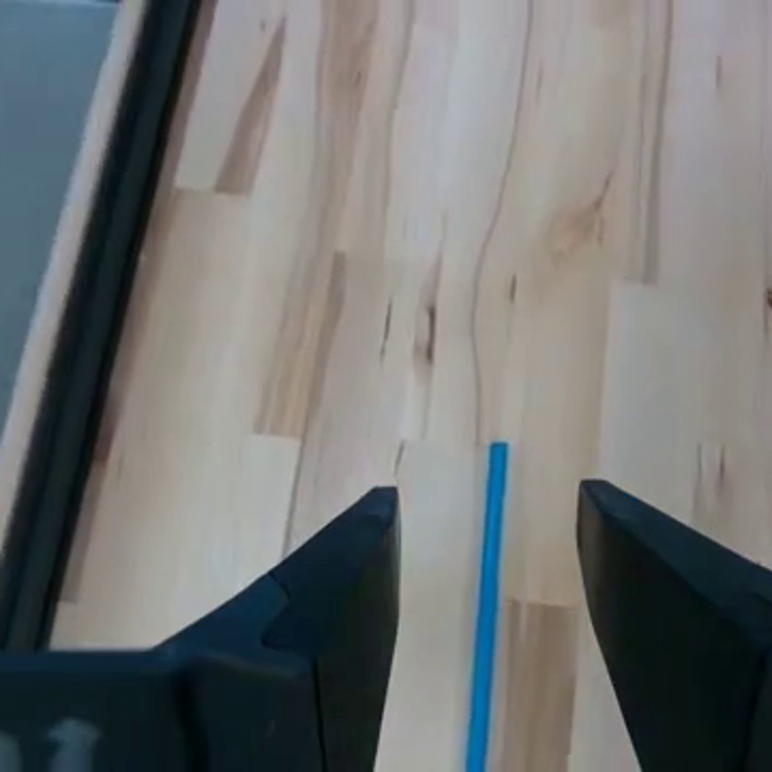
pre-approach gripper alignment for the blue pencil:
Right 2 centimetres / down 13 centimetres
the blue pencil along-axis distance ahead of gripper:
15 centimetres
